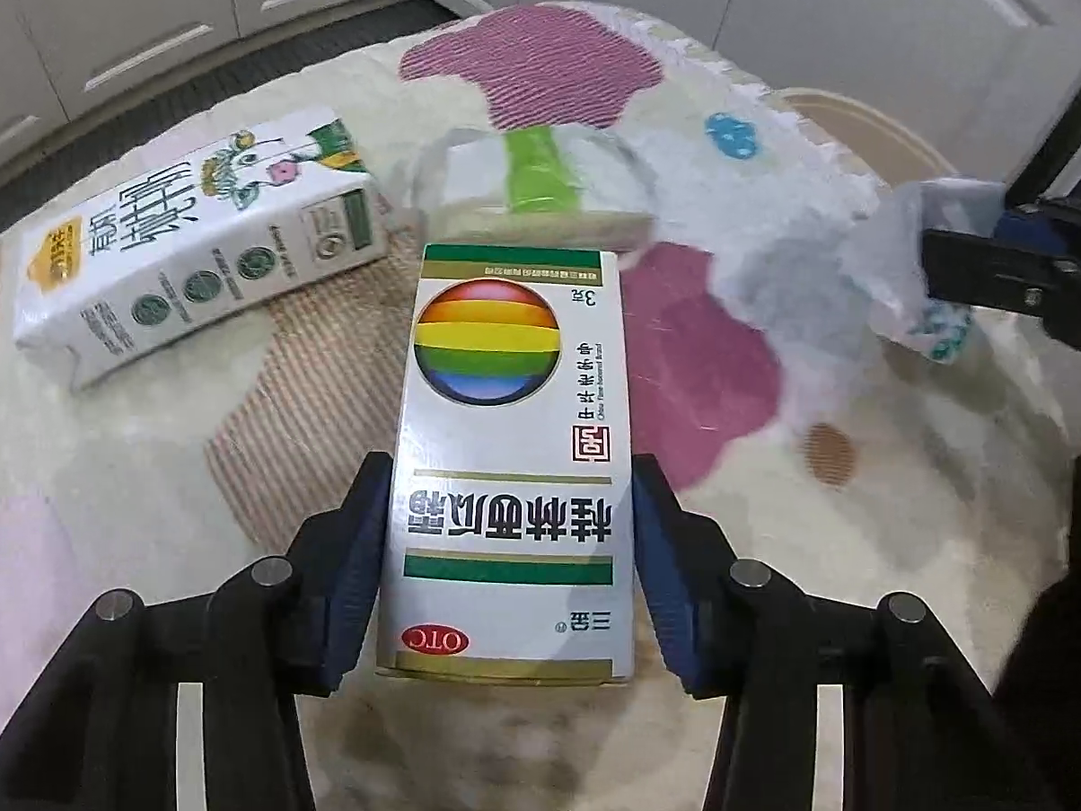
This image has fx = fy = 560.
How much is the distance from the white milk carton at (195,251) to the rainbow ball at (487,342)?
(1) 42.1 cm
(2) 8.2 cm
(3) 14.2 cm
(4) 24.4 cm
2
Would you mind estimating how wide the rainbow ball at (487,342) is?
(1) 1.6 cm
(2) 3.3 cm
2
How far back from the lens is the white milk carton at (195,251)?
(1) 12.9 cm
(2) 6.2 cm
1
